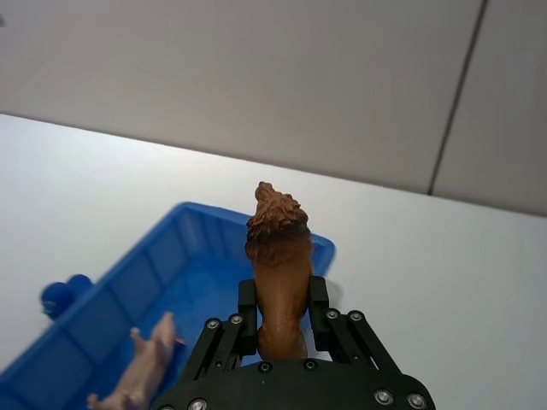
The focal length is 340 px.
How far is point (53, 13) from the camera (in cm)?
54.5
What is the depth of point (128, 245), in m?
0.429
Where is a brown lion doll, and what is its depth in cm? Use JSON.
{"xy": [278, 248], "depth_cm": 16.1}
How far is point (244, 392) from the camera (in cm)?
10.2
